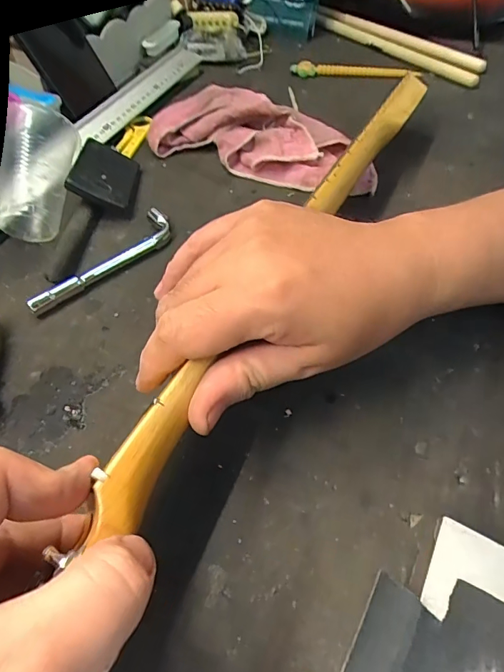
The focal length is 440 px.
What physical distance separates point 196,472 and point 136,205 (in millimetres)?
253

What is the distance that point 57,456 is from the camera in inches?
9.91

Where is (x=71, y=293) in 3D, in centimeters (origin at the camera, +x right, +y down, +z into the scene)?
(-13.2, -3.1, 32.1)

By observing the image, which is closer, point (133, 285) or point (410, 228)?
point (410, 228)

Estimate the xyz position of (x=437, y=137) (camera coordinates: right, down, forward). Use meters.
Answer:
(0.197, -0.211, 0.464)

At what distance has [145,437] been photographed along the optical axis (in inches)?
7.29

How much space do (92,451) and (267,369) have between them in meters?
0.12

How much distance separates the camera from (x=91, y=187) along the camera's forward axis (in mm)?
361

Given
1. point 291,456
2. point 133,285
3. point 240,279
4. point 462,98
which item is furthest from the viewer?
point 462,98

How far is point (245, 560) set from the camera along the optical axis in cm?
21.9

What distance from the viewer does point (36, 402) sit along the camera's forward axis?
0.892 feet

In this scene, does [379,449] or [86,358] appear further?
[86,358]

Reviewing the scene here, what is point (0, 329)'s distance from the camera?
0.29 meters

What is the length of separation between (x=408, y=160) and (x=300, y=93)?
17.4cm

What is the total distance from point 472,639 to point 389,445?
0.10 meters

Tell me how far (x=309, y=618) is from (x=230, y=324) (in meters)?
0.14

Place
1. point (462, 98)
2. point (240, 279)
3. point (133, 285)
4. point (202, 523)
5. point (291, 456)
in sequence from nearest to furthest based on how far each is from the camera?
point (240, 279) → point (202, 523) → point (291, 456) → point (133, 285) → point (462, 98)

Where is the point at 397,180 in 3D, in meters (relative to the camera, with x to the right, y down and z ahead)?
(0.140, -0.149, 0.420)

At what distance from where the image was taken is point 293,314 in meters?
0.19

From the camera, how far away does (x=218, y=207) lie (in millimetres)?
404

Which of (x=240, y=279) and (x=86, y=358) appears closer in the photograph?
(x=240, y=279)

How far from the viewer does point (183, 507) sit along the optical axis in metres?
0.23

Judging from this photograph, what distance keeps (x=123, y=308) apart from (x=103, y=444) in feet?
0.34
